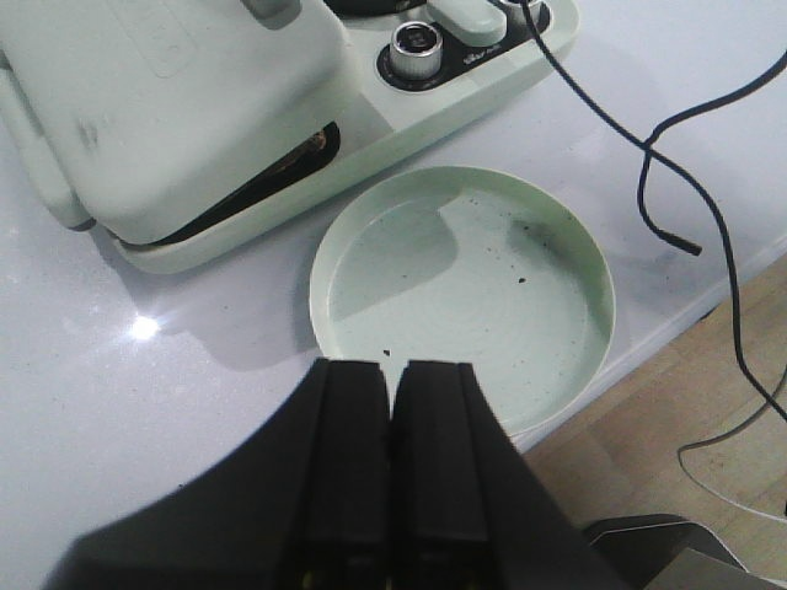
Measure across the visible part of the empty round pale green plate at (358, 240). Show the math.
Physical size ≈ 18.5 cm
Opposite edges: (325, 234), (610, 345)
Size in the image = √((610 - 325)² + (345 - 234)²) = 306 px
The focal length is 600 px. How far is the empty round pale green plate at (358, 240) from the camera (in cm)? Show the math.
Depth = focal length × physical size / size in the image = 600 × 18.5 / 306 = 36.3 cm
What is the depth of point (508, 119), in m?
0.457
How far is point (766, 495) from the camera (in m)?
1.063
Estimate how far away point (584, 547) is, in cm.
7.0
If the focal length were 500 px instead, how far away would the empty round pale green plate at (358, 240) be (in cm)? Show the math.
Depth = focal length × physical size / size in the image = 500 × 18.5 / 306 = 30.2 cm
